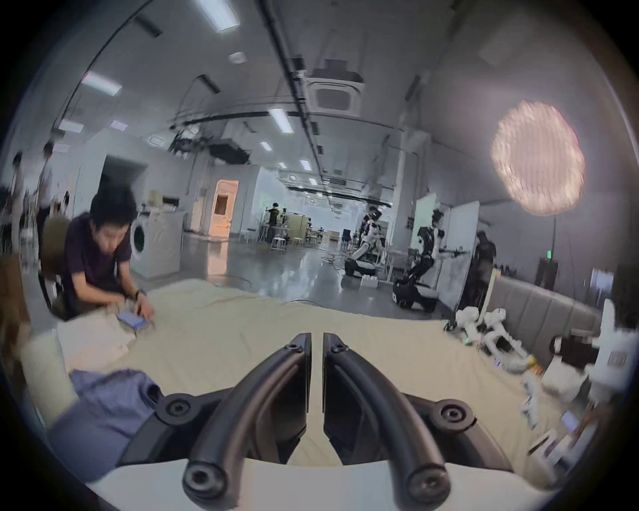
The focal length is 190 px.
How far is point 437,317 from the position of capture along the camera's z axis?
2.246 meters

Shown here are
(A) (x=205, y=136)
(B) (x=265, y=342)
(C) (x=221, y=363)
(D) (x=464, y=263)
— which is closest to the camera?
(C) (x=221, y=363)

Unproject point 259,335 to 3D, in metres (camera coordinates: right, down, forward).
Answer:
(-0.224, 0.294, 0.634)

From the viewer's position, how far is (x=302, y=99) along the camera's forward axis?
10.253 feet

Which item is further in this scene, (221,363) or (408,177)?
(408,177)

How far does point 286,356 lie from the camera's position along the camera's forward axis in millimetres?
80

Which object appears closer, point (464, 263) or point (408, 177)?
point (464, 263)

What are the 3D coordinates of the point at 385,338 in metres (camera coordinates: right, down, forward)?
(0.289, 0.367, 0.754)

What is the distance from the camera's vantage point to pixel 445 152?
203.14 inches

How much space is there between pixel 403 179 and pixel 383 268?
3305 millimetres

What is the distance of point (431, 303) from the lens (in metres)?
2.419

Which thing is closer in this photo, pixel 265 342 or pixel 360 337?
pixel 265 342

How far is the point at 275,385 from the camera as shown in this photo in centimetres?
6.2

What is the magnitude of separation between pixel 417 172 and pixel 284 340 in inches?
256.40

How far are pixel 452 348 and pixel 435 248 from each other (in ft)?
6.624

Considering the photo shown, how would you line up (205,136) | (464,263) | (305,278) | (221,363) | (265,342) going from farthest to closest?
1. (205,136)
2. (305,278)
3. (464,263)
4. (265,342)
5. (221,363)

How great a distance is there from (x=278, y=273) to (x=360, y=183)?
5.170m

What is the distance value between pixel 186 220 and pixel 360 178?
6.912 m

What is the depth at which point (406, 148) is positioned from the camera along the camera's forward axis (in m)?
4.115

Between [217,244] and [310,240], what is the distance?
3189mm

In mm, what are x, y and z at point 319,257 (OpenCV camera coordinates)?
(-31, 38, 5726)

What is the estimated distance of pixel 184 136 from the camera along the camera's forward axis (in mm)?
4616

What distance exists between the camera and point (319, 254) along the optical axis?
6.184 metres
